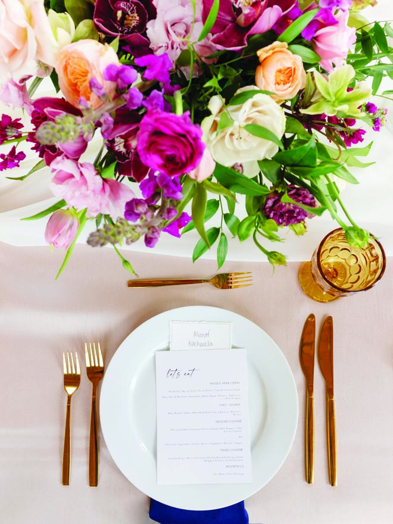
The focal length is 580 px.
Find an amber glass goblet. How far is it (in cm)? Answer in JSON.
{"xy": [341, 268], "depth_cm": 79.8}
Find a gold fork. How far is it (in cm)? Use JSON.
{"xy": [94, 379], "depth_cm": 77.3}
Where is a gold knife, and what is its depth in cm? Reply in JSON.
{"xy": [330, 393], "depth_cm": 78.1}
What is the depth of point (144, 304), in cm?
79.7
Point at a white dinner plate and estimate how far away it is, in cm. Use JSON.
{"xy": [141, 408], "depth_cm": 75.9}
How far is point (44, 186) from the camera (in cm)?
78.5
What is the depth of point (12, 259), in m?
0.805
